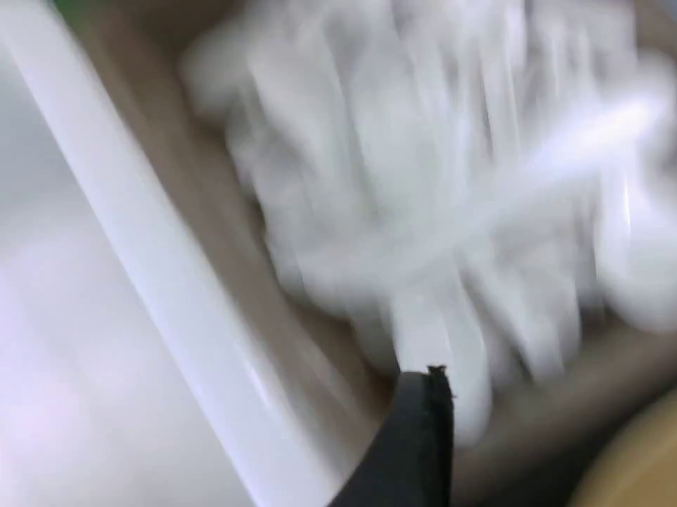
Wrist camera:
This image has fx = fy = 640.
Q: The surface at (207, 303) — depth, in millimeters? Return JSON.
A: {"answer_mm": 207}
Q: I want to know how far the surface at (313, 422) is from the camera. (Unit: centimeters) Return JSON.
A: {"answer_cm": 19.6}
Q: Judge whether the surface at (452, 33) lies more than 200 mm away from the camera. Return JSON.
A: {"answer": true}
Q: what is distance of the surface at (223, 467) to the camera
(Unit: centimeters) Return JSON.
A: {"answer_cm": 33.0}
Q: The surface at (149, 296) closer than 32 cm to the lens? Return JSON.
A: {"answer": true}
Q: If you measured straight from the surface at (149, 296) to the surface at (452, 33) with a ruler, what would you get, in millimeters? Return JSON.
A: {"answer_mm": 213}
